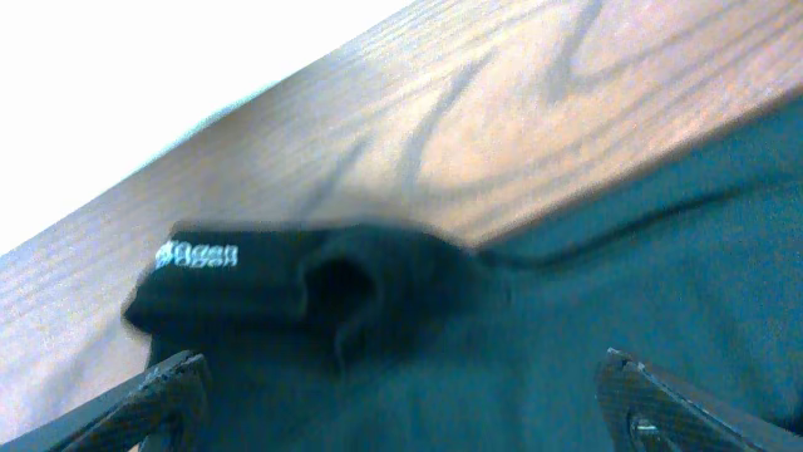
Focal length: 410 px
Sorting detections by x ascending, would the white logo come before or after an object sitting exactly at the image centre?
before
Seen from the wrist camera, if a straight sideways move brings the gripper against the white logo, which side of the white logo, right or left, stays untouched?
left
